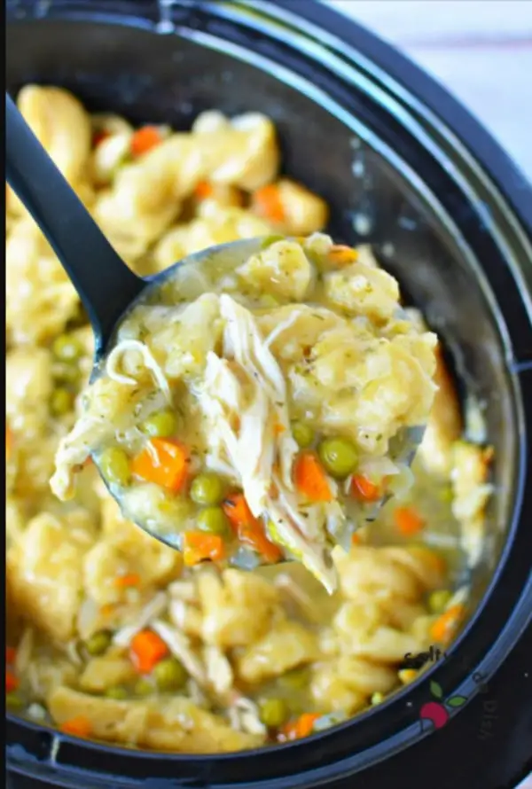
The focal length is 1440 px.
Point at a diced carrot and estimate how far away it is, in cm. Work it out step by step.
Pixel: (250, 528)
Edges: (227, 497), (275, 561)
Size in pixels = sqrt((275 - 227)^2 + (561 - 497)^2) = 80 px
Real size: about 2.0 cm
Distance = focal length * real size / size in pixels = 1440 * 2.0 / 80 = 36.0 cm
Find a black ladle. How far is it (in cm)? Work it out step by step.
Pixel: (87, 238)
Edges: (5, 97), (410, 458)
Size in pixels = sqrt((410 - 5)^2 + (458 - 97)^2) = 543 px
Real size: about 13.8 cm
Distance = focal length * real size / size in pixels = 1440 * 13.8 / 543 = 36.6 cm
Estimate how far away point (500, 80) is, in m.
0.49
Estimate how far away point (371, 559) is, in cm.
42.9
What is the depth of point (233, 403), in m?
0.34
